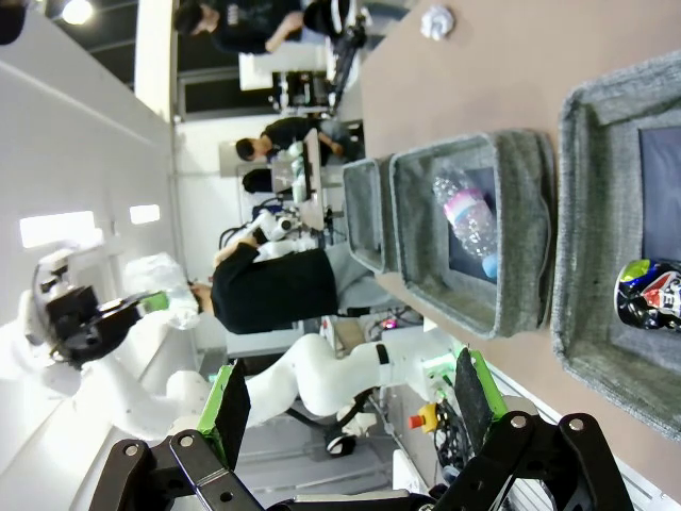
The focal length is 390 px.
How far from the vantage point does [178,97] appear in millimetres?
5523

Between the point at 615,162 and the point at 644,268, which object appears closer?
the point at 644,268

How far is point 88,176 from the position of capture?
2.77m

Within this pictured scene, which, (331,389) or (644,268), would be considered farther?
(331,389)

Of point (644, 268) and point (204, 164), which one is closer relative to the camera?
point (644, 268)

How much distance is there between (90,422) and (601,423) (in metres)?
2.77

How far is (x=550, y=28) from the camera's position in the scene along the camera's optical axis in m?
0.31

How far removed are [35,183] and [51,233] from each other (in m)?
0.36

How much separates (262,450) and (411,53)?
4.24m

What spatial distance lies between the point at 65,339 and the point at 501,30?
2.243 ft

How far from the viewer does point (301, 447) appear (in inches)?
155.61

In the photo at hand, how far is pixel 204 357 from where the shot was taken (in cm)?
549.8

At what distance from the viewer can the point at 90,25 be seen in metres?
3.95

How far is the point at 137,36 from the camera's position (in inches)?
181.54

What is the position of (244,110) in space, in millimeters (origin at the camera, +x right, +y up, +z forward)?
(-1457, 2421, 5680)

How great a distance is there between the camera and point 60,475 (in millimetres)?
1548

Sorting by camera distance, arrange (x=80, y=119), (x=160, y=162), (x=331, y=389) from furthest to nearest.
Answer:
1. (x=160, y=162)
2. (x=80, y=119)
3. (x=331, y=389)

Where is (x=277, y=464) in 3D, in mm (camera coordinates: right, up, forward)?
(-632, -2107, 3718)

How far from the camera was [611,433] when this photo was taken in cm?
29.0

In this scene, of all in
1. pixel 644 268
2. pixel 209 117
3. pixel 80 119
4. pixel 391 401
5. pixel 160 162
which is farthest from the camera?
pixel 209 117

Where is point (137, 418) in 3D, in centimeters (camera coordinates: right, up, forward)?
(-40.8, -31.5, 68.4)

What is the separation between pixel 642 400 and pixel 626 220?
14.9 cm

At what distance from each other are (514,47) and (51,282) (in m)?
0.66
